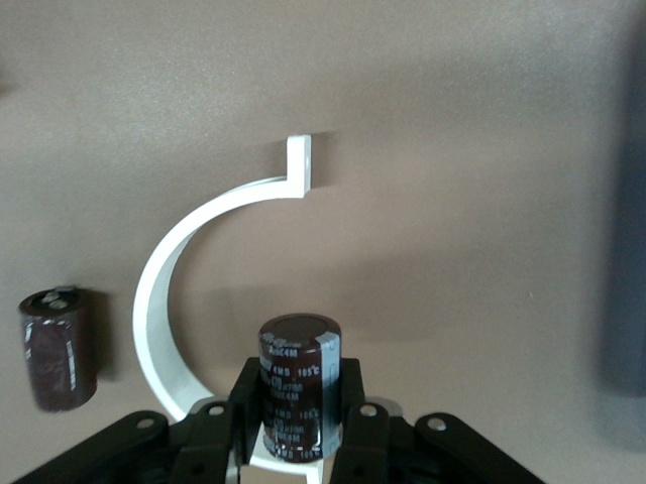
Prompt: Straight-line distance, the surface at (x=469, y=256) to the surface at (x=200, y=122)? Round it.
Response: 15 cm

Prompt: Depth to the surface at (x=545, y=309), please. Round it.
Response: 20 cm

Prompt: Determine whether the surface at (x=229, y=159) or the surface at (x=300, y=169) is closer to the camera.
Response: the surface at (x=300, y=169)

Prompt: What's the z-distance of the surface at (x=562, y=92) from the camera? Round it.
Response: 17 cm

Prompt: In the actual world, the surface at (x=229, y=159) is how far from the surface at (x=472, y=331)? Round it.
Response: 15 cm

